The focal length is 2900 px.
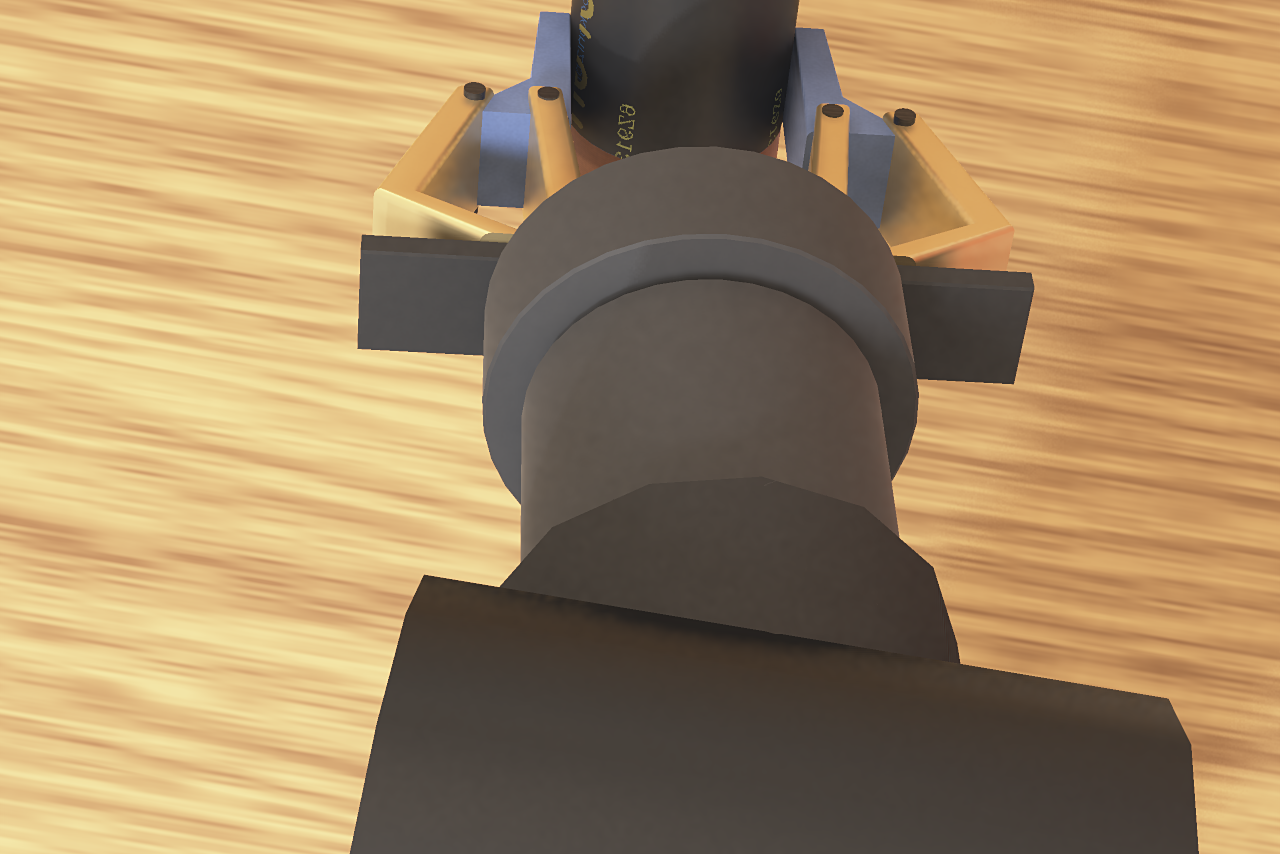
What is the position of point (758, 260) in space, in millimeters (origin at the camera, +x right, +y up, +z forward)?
(21, 30, 516)

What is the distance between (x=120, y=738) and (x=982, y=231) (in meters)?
0.34

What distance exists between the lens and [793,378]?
1.633 ft

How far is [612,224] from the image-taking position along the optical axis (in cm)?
52.1

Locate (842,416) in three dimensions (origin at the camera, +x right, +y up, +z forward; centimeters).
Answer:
(3.5, 0.2, 49.9)

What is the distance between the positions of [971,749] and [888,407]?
0.466 ft

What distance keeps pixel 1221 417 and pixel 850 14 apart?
0.15 m

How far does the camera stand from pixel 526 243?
537mm

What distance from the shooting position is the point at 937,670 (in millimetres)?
428

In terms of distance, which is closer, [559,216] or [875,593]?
[875,593]

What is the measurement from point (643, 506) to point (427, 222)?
0.12 metres

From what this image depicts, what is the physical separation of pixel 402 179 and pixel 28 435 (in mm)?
272

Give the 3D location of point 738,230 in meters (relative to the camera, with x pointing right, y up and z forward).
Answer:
(0.017, 0.035, 0.514)

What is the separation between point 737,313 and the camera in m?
0.51

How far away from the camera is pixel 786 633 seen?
43.5 centimetres

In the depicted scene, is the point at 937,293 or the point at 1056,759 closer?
the point at 1056,759

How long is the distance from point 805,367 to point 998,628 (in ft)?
1.02

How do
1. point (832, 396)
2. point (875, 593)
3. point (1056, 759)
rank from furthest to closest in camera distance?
point (832, 396) > point (875, 593) > point (1056, 759)

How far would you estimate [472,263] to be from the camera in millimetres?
550

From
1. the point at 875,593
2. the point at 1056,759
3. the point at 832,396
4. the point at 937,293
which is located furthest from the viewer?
the point at 937,293

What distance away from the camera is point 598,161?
625 mm

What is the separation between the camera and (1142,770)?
40.5 cm

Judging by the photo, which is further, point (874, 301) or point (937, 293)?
point (937, 293)
